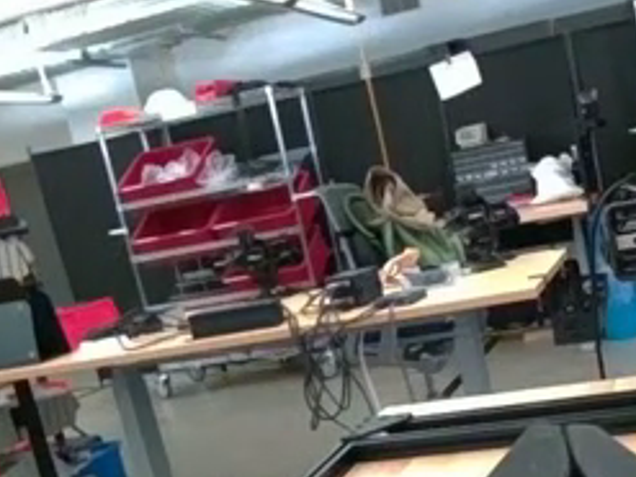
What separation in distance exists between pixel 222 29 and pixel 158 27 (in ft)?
1.315

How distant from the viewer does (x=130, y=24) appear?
5.746 m

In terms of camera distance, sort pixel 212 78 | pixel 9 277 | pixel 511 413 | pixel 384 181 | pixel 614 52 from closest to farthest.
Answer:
pixel 511 413 → pixel 9 277 → pixel 384 181 → pixel 614 52 → pixel 212 78

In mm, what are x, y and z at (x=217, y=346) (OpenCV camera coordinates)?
(-266, 302, 2381)

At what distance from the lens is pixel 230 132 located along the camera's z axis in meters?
5.487

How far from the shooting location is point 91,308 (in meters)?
2.940

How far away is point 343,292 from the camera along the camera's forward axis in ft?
7.913

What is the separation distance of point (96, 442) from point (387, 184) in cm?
155.3

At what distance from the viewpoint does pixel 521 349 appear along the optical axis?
3874mm

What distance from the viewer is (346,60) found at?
549.3 cm

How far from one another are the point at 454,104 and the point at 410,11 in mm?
775

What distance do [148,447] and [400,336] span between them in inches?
37.56

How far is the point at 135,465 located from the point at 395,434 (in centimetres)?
237.6

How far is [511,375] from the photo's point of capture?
3621 millimetres

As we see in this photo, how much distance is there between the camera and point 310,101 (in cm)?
536.1

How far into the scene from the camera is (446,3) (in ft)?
17.478

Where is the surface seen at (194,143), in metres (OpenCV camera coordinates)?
(-0.718, -0.566, 5.422)

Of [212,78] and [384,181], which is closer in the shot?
[384,181]

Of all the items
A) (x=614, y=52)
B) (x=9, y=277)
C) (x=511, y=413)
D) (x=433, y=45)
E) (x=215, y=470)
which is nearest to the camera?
(x=511, y=413)

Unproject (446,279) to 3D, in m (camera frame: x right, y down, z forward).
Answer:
(0.385, 0.122, 2.473)

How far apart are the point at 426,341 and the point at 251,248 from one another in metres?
0.706

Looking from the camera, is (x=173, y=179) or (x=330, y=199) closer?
(x=330, y=199)
